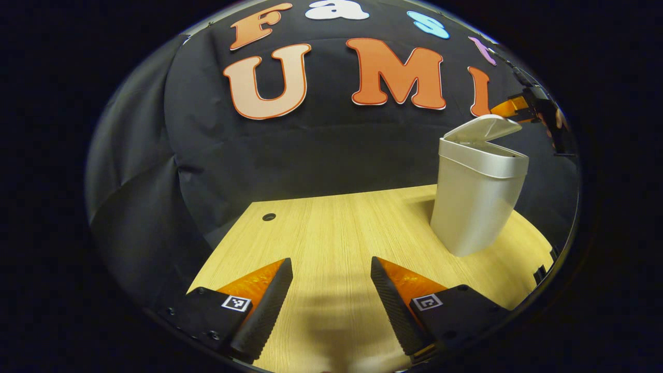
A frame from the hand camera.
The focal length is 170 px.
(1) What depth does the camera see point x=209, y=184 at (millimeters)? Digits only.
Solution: 515
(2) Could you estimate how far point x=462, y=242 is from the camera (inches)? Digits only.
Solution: 11
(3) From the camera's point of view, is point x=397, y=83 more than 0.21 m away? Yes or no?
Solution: Yes.
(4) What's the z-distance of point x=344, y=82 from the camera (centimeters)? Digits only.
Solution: 41
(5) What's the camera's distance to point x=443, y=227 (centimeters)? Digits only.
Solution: 35
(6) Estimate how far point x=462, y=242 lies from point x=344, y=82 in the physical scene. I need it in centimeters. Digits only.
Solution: 59
